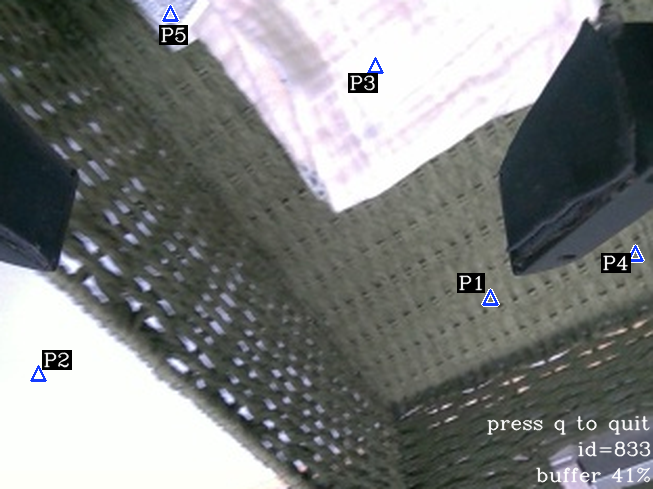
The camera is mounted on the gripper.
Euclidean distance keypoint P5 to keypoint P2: 262 mm
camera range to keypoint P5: 186 mm
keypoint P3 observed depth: 186 mm
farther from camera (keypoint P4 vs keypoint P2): keypoint P2
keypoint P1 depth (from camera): 281 mm
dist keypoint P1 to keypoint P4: 85 mm
